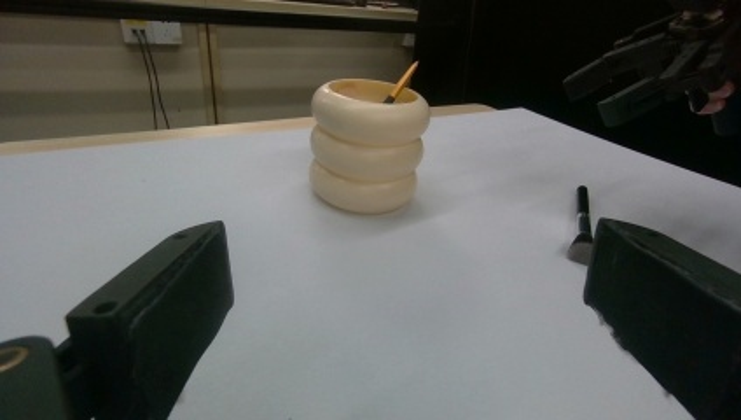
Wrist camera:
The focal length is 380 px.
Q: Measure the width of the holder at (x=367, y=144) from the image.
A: 9 centimetres
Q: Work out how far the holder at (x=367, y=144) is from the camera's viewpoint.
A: 30 centimetres
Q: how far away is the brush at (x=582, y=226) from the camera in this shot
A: 34 centimetres
